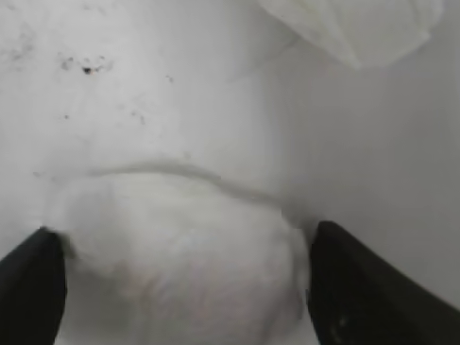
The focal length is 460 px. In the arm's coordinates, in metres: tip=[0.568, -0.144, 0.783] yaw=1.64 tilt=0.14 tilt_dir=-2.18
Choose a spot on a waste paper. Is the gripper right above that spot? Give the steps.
Waste paper: at (186, 263)
Going straight down, the gripper lands at: (188, 263)
Gap right in the image ≈ 0.000 m
Gap up in the image ≈ 0.006 m
Image right, in the arm's axes = (cos(yaw), sin(yaw)) = (cos(1.64), sin(1.64)) = (-0.069, 0.998)
Image up, in the arm's axes = (-sin(yaw), cos(yaw)) = (-0.998, -0.069)
Move = gap right × image right + gap up × image up = 0.000 × (-0.069, 0.998) + 0.006 × (-0.998, -0.069) = (-0.006, 0.000) m
Target = tip + move = (0.568, -0.144) + (-0.006, 0.000) = (0.562, -0.144) m
Length of the move = √((-0.006)² + 0.000²) = 0.006 m
Lined up (within 0.02 m)? 0.006 < 0.02, so yes
